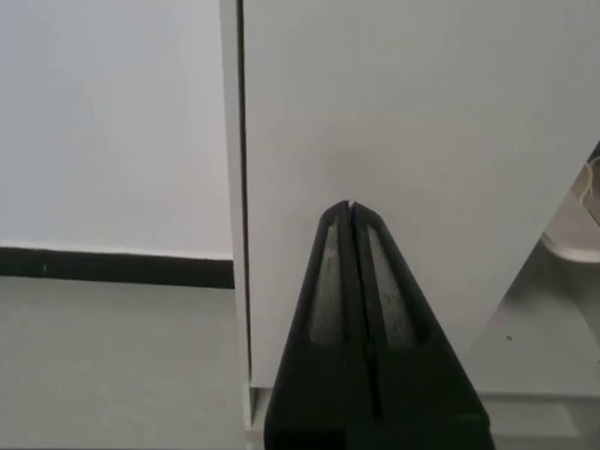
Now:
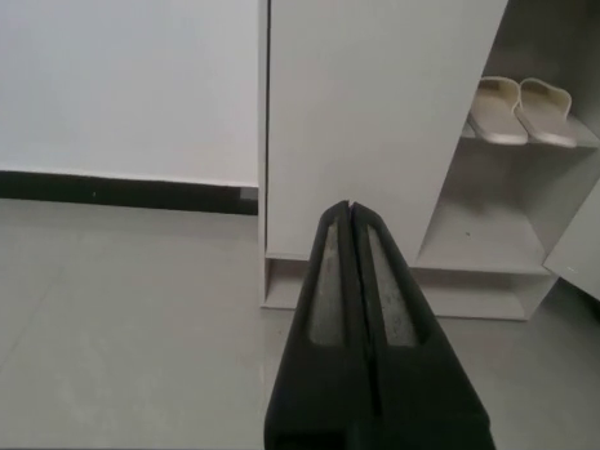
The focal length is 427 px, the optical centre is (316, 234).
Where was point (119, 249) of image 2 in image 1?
[70, 343]
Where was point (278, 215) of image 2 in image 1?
[260, 351]
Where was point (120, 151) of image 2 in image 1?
[72, 220]
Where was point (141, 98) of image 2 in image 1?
[92, 162]
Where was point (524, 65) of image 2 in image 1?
hidden
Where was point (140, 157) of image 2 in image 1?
[97, 228]
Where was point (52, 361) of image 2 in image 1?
out of view
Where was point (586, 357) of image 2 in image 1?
out of view
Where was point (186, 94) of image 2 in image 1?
[149, 157]
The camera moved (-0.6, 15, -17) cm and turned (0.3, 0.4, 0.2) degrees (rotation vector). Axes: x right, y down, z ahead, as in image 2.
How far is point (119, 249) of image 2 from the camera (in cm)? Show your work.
In image 1: (70, 343)
Lens distortion: small
With the camera's turn undone = (70, 343) rotated by (-0.3, -0.4, -0.2) degrees = (66, 347)
Parallax in y = 347 - 249 = 98 px
Pixels from centre = 347 - 234 = 113 px
Depth = (focal length * move down - pixels from centre * move ahead) / parallax = (427 * 15 - 113 * (-17)) / 98 = (6405 - (-1921)) / 98 = 8326 / 98 = 85.0 cm
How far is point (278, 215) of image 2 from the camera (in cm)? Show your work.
In image 1: (260, 351)
Lens distortion: small
With the camera's turn undone = (260, 351) rotated by (-0.3, -0.4, -0.2) degrees = (257, 354)
Parallax in y = 354 - 215 = 139 px
Pixels from centre = 354 - 234 = 120 px
Depth = (focal length * move down - pixels from centre * move ahead) / parallax = (427 * 15 - 120 * (-17)) / 139 = (6405 - (-2040)) / 139 = 8445 / 139 = 60.8 cm
